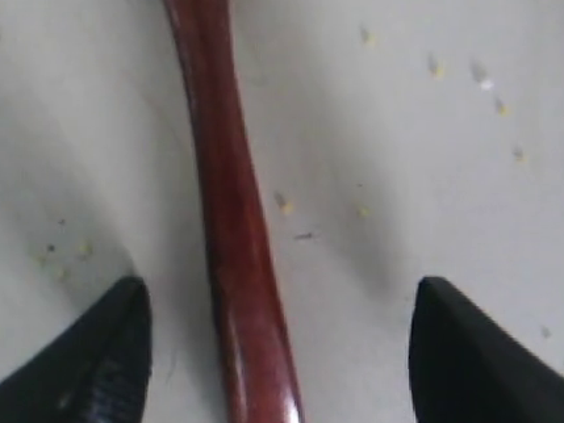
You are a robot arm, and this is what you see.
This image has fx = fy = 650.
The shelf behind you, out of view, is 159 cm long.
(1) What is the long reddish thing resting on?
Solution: A pale surface with small specks
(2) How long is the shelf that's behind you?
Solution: The shelf behind you is 159 cm long.
(3) How far does the camera sit from the spot at pixel (427, 330) (cm)?
Solution: I'd say 10.8 cm.
(4) I need the actual distance from the spot at pixel (58, 293) to the spot at pixel (427, 330), not the on-screen one. (in cm)
Solution: Looks like 6.8 cm.
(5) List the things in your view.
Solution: Dark red rod-like object, pale speckled surface, two dark gripper fingers
(6) Please compute the straight-line distance between the handle at pixel (224, 167) and the spot at pixel (238, 97). (in cm)
Solution: Somewhere around 1.2 cm.
(7) I want to know how far the handle at pixel (224, 167) is from the camera. (in cm)
Solution: Maybe 11.3 cm.
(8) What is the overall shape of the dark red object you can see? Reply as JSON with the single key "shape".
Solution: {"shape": "long and thin"}
